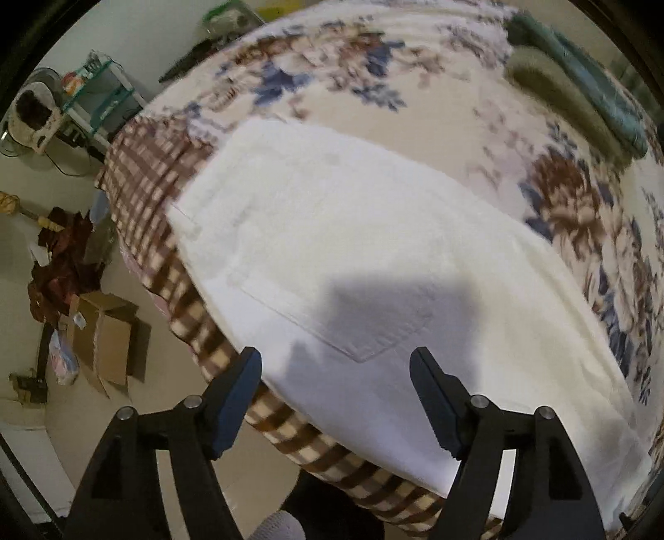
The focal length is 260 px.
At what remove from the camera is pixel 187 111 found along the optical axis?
0.314 m

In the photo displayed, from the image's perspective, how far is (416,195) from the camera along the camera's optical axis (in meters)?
0.217

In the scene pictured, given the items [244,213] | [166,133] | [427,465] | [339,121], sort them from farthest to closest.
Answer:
[166,133], [339,121], [244,213], [427,465]

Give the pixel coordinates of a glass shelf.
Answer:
(96,91)

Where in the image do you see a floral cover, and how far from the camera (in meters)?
[373, 74], 0.280 meters

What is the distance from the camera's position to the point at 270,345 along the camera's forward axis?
195mm

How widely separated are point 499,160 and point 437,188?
4.41 inches

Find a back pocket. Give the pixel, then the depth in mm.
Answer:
(361, 315), 195 mm

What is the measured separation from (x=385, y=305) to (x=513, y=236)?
0.148 metres

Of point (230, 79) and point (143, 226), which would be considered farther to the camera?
point (230, 79)

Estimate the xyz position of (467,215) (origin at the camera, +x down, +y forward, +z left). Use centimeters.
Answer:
(-5.9, 21.1, -12.2)

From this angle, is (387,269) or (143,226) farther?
(143,226)

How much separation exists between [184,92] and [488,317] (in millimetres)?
627

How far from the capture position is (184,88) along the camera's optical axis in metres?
0.353

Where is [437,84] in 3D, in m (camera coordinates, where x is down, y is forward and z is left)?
(-0.282, 0.267, -0.146)

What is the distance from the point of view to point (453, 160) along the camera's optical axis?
0.235 metres

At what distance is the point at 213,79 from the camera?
0.336 m

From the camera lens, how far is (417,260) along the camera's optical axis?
20.4 cm

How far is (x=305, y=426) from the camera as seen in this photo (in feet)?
0.638

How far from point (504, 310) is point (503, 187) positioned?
13.8cm
